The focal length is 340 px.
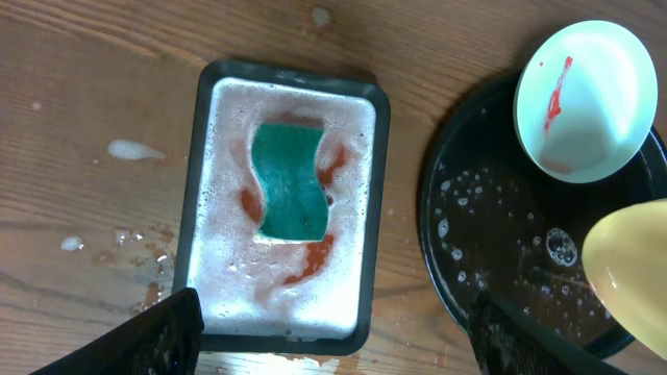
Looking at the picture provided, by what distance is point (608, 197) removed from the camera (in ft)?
1.413

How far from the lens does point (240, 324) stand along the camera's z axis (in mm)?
336

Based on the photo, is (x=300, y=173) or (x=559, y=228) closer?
(x=300, y=173)

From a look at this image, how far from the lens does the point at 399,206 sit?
1.267ft

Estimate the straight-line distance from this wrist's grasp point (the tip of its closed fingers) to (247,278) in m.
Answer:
0.266

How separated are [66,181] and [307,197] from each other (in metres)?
0.234

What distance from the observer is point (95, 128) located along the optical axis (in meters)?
0.330

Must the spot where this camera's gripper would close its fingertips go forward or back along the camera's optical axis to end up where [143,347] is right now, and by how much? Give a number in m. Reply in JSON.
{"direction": "back", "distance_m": 0.027}

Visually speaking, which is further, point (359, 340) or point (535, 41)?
point (535, 41)

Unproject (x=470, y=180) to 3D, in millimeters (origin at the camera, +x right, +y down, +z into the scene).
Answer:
(157, -8, 395)

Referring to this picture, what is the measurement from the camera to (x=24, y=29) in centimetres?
32.2

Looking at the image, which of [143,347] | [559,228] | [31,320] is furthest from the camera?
[559,228]

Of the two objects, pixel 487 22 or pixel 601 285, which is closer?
pixel 601 285

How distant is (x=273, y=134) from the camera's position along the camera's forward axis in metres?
0.349

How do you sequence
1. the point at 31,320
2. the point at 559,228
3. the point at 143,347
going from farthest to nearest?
the point at 559,228, the point at 31,320, the point at 143,347

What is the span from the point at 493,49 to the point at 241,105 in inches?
12.35

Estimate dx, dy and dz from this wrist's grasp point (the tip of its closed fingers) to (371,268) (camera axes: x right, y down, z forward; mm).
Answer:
(38, 52, 264)

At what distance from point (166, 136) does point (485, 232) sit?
0.367 meters

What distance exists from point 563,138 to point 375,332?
0.327 metres

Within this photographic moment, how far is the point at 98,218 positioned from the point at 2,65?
168 mm

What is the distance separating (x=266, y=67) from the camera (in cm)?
35.0

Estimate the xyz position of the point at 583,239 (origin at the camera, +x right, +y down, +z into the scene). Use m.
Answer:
(0.310, 0.065, 0.421)

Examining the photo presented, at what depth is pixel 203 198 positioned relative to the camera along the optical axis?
0.335 metres

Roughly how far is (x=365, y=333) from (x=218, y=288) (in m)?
0.156

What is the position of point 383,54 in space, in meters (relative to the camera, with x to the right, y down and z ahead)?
(0.054, -0.153, 0.390)

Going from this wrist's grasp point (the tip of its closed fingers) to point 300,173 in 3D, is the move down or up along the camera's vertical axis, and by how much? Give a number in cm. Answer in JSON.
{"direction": "up", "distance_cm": 4.8}

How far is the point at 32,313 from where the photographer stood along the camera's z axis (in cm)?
31.4
